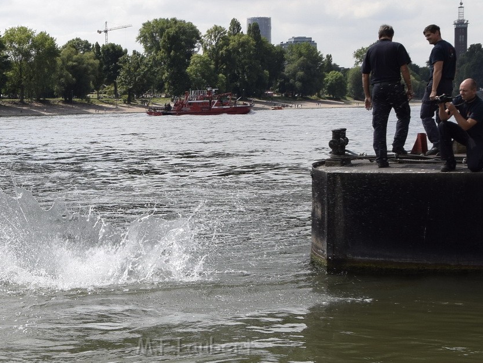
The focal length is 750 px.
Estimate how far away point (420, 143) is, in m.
12.31
